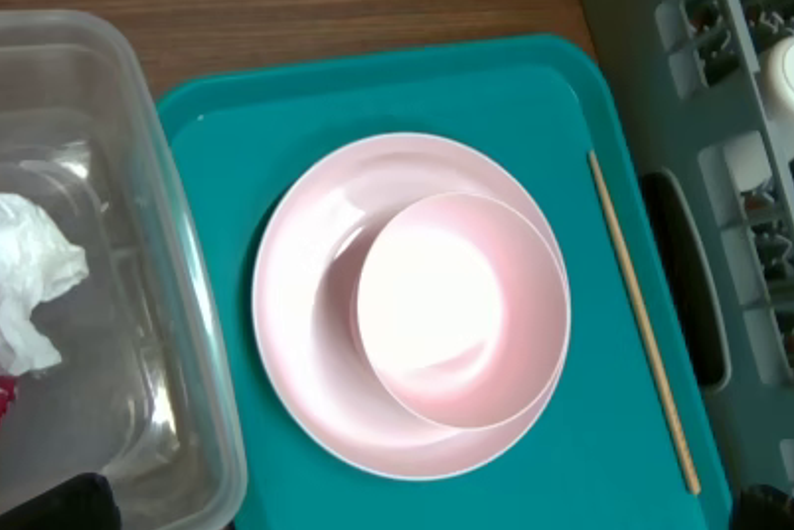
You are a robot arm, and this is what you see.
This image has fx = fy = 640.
Q: How far forward, along the gripper's axis, is the pale pink plate at x=399, y=169 from the tips of the jaws?
A: Roughly 11.1 inches.
Q: For the next grasp on the pale pink plate at x=399, y=169, shift left or shift right?
A: Left, that's it.
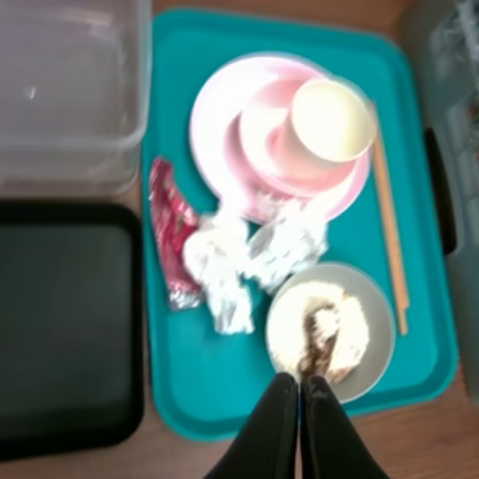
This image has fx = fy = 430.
Q: How far forward, along the gripper's axis, is the pink bowl at x=294, y=177 from the tips of the jaws?
A: Roughly 13.1 inches.
Q: For the next grasp on the white cup at x=327, y=133, shift left or shift right?
A: Right, that's it.
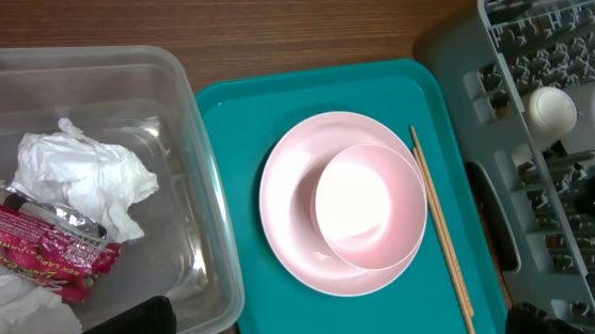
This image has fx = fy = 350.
Q: How far forward, along the gripper's axis, is the pink bowl at x=370, y=196 from the tips of the jaws?
A: Roughly 10.4 inches.
Q: For the next grasp on the pink bowl at x=370, y=196, shift left or shift right?
A: Right, that's it.
